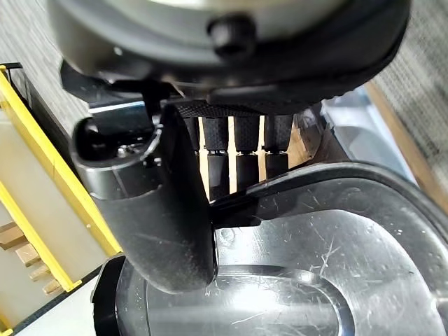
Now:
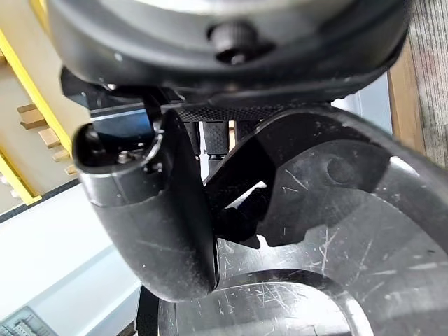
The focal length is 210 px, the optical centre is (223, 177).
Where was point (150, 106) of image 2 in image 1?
on the gripper
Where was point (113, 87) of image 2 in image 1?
moved
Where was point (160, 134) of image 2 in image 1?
moved
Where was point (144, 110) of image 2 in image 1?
moved
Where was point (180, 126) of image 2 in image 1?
on the gripper
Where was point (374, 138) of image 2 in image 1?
moved
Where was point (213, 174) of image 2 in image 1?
moved
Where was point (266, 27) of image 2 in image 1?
moved
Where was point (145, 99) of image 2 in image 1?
on the gripper
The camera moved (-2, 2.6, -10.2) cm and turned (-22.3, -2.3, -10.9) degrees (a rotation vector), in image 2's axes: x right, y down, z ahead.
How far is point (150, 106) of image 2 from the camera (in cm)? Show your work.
Same point in image 1: it moves with the camera, so can't triangulate
Depth ≈ 5.6 cm
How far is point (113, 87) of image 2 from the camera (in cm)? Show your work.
Same point in image 1: it moved, so can't triangulate
Depth ≈ 5.3 cm
